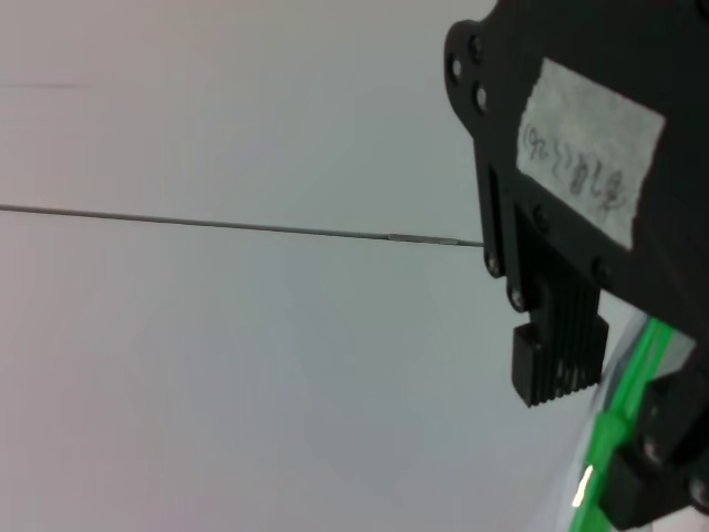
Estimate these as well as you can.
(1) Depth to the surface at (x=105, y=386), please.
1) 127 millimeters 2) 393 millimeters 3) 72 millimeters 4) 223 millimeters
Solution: 2)
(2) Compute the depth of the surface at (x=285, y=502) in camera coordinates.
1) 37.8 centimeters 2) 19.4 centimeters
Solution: 1)
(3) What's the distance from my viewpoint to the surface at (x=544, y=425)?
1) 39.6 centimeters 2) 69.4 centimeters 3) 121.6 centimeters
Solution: 1)
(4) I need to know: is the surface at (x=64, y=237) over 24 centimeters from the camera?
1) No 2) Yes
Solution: 2)
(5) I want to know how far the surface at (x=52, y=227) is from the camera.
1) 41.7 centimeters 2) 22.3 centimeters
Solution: 1)
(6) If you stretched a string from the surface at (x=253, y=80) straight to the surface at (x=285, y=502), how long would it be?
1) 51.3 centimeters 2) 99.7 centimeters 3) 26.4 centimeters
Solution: 3)
